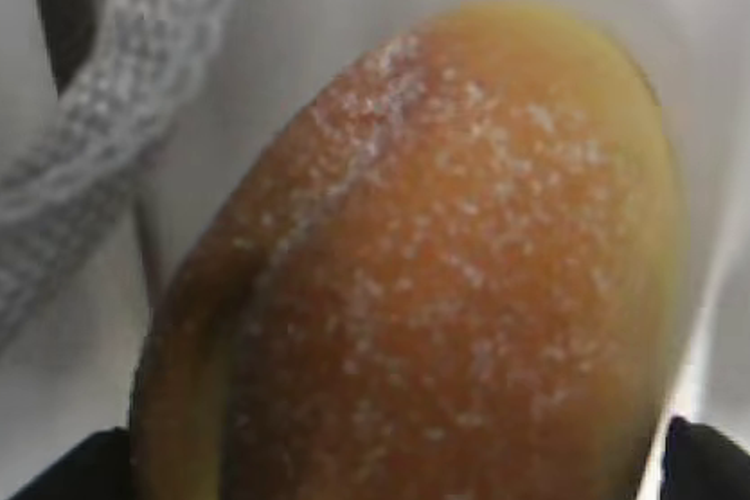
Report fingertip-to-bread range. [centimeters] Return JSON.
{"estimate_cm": 3.1}
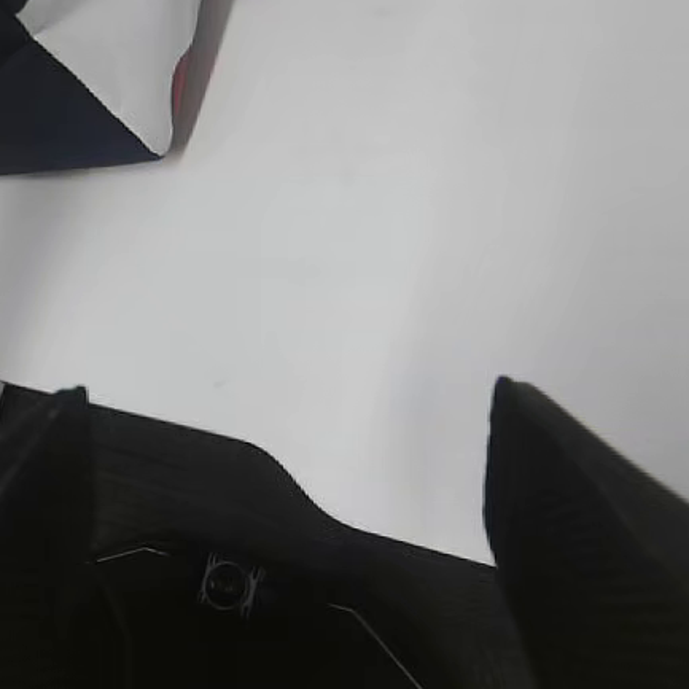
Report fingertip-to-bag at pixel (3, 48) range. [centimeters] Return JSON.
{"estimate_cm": 29.6}
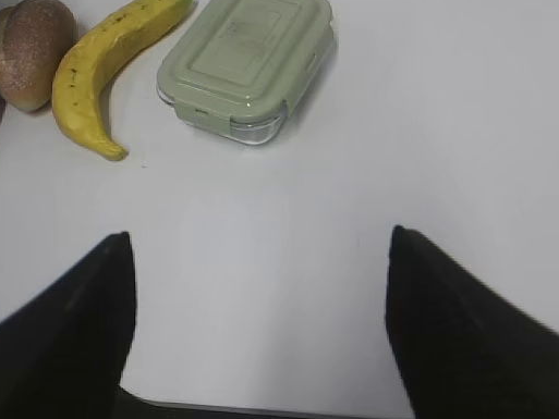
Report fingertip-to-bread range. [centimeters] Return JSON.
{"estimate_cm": 38.8}
